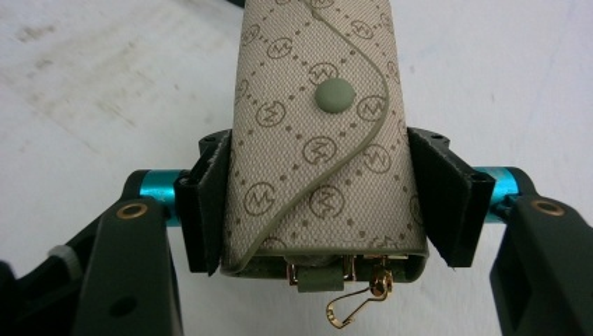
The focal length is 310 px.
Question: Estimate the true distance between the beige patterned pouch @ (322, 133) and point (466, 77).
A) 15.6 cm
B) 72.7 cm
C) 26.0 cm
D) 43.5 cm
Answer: A)

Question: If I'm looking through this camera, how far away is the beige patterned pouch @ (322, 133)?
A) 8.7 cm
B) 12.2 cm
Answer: A)

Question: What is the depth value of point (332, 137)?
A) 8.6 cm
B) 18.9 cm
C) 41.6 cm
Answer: A)

